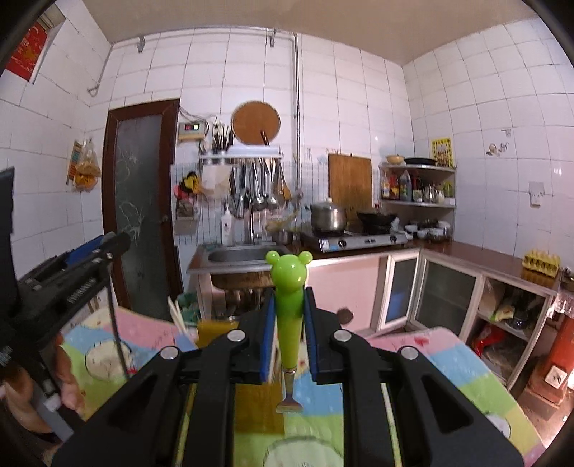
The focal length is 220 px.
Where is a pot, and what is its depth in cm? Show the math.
Position in the image: (328, 217)
Edges: (311, 215), (346, 214)
Size in the image = √((346 − 311)² + (215 − 214)²) = 35 px
True size ≈ 22.4 cm
Depth = focal length × true size / size in the image = 220 × 22.4 / 35 = 140.8 cm
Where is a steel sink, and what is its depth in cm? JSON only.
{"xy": [240, 256], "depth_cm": 123.7}
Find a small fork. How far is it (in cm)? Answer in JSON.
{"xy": [288, 288], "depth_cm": 11.9}
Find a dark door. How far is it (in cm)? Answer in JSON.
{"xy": [137, 200], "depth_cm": 136.6}
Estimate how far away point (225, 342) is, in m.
0.074
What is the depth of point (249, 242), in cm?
156.4
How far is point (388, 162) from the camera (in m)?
1.780
